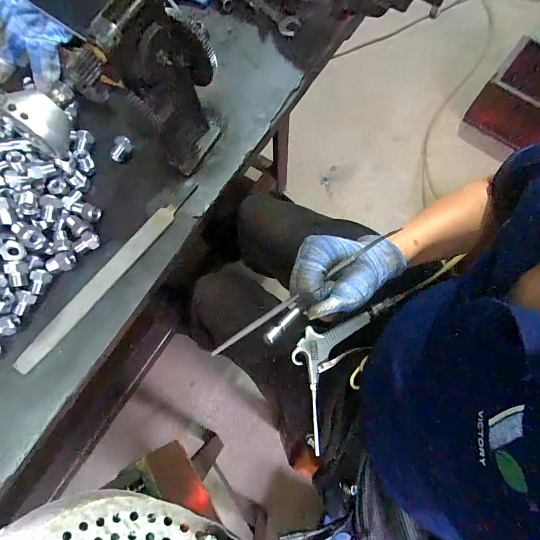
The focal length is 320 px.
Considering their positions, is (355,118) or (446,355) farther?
(355,118)

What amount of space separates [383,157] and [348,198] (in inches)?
7.79

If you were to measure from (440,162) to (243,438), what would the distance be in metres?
1.108

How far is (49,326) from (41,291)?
0.042 metres

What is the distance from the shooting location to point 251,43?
529mm

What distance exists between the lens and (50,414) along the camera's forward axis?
0.354m

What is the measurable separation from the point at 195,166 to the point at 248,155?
0.244 ft

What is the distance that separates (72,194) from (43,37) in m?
0.208

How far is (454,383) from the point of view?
15.22 inches

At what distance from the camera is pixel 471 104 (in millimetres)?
1180

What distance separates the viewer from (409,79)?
127.8 cm

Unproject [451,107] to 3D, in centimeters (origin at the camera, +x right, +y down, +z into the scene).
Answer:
(65.2, -57.7, 121.1)

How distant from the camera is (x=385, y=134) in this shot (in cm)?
120.0

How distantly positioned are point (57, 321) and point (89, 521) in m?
0.235

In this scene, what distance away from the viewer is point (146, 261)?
0.409m

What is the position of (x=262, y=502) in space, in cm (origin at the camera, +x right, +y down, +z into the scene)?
(-1.9, 62.2, 81.0)

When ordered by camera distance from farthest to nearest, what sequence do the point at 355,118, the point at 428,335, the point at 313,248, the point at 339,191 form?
the point at 355,118, the point at 339,191, the point at 428,335, the point at 313,248

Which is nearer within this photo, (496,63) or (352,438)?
(352,438)

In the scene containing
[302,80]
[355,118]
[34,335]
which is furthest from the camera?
[355,118]

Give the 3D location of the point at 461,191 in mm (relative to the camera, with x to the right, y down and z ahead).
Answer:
(237, -94, 407)

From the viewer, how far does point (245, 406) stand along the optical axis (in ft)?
2.977

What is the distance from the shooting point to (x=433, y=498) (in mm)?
329

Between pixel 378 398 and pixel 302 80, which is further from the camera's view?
pixel 302 80
